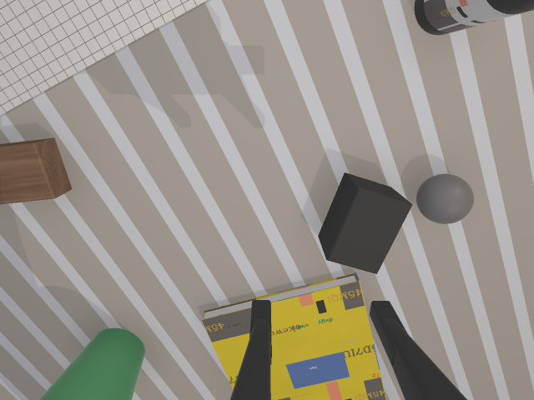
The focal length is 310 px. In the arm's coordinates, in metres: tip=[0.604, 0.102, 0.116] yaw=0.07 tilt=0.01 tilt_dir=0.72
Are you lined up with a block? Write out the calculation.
Block: at (362, 223)
Where the gripper would land: (293, 201)
Offset right in the image ≈ 0.050 m
Offset up in the image ≈ -0.001 m
Image right, in the arm's axes = (cos(yaw), sin(yaw)) = (cos(0.07), sin(0.07)) = (0.998, 0.070)
Image up, in the arm's axes = (-sin(yaw), cos(yaw)) = (-0.070, 0.998)
Move = offset right × image right + offset up × image up = 0.050 × (0.998, 0.070) + (-0.001) × (-0.070, 0.998) = (0.050, 0.003) m
Goal = tip + move = (0.604, 0.102) + (0.050, 0.003) = (0.654, 0.105) m
Distance to move = √(0.050² + 0.003²) = 0.050 m
Lined up (within 0.02 m)? 0.050 ≥ 0.02, so no
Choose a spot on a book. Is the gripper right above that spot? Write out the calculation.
Book: at (306, 342)
Where the gripper would land: (293, 201)
Offset right in the image ≈ 0.017 m
Offset up in the image ≈ -0.152 m
Image right, in the arm's axes = (cos(yaw), sin(yaw)) = (cos(0.07), sin(0.07)) = (0.998, 0.070)
Image up, in the arm's axes = (-sin(yaw), cos(yaw)) = (-0.070, 0.998)
Move = offset right × image right + offset up × image up = 0.017 × (0.998, 0.070) + (-0.152) × (-0.070, 0.998) = (0.028, -0.151) m
Goal = tip + move = (0.604, 0.102) + (0.028, -0.151) = (0.632, -0.049) m
Distance to move = √(0.028² + (-0.151)²) = 0.154 m
Lined up (within 0.02 m)? 0.154 ≥ 0.02, so no
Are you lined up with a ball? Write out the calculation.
Ball: at (445, 198)
Where the gripper would land: (293, 201)
Offset right in the image ≈ 0.116 m
Offset up in the image ≈ 0.018 m
Image right, in the arm's axes = (cos(yaw), sin(yaw)) = (cos(0.07), sin(0.07)) = (0.998, 0.070)
Image up, in the arm's axes = (-sin(yaw), cos(yaw)) = (-0.070, 0.998)
Move = offset right × image right + offset up × image up = 0.116 × (0.998, 0.070) + 0.018 × (-0.070, 0.998) = (0.115, 0.026) m
Goal = tip + move = (0.604, 0.102) + (0.115, 0.026) = (0.719, 0.128) m
Distance to move = √(0.115² + 0.026²) = 0.118 m
Lined up (within 0.02 m)? 0.118 ≥ 0.02, so no
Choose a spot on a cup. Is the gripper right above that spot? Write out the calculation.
Cup: at (102, 369)
Where the gripper would land: (293, 201)
Offset right in the image ≈ -0.174 m
Offset up in the image ≈ -0.143 m
Image right, in the arm's axes = (cos(yaw), sin(yaw)) = (cos(0.07), sin(0.07)) = (0.998, 0.070)
Image up, in the arm's axes = (-sin(yaw), cos(yaw)) = (-0.070, 0.998)
Move = offset right × image right + offset up × image up = -0.174 × (0.998, 0.070) + (-0.143) × (-0.070, 0.998) = (-0.164, -0.155) m
Goal = tip + move = (0.604, 0.102) + (-0.164, -0.155) = (0.440, -0.053) m
Distance to move = √((-0.164)² + (-0.155)²) = 0.226 m
Lined up (within 0.02 m)? 0.226 ≥ 0.02, so no
